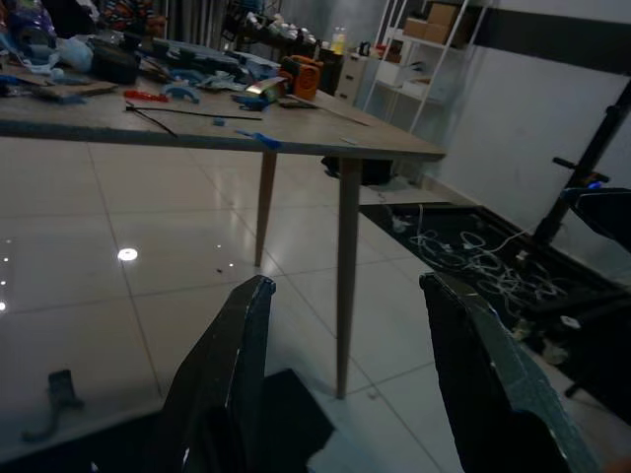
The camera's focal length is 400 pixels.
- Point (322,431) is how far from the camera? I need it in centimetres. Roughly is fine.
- Approx. 100 cm.
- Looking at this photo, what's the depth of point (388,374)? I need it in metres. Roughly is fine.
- Approx. 1.22 m.
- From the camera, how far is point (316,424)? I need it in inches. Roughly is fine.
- Approx. 40 in.
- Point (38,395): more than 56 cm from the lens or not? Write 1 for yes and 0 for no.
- 1
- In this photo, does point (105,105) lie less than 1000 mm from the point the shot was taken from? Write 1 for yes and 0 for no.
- 1
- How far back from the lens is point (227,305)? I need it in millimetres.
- Approx. 91 mm.
